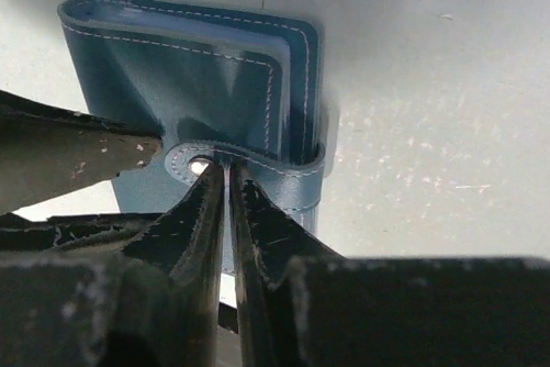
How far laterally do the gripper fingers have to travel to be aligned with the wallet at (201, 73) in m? Left by 0.007 m
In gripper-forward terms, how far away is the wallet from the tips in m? 0.012 m
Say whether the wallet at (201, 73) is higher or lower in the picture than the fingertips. Higher
